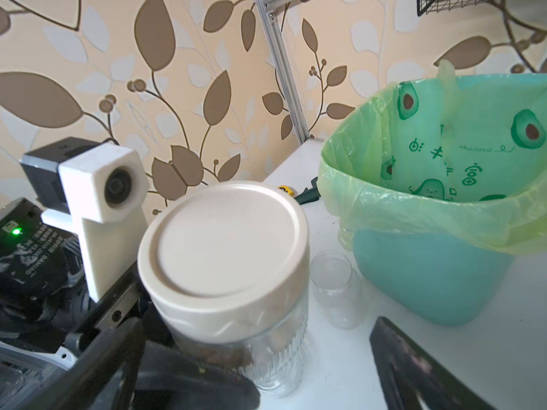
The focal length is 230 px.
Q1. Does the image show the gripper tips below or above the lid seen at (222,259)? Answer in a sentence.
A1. The gripper tips appear below the lid seen at (222,259) in the image.

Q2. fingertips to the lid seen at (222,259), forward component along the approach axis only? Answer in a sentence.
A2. The lid seen at (222,259) lies ahead of the gripper tips, along the gripper axis, by 2 cm.

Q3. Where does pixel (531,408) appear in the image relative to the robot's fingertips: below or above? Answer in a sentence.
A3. Pixel (531,408) appears below the robot's fingertips in the image.

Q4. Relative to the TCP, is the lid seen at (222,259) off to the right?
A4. No

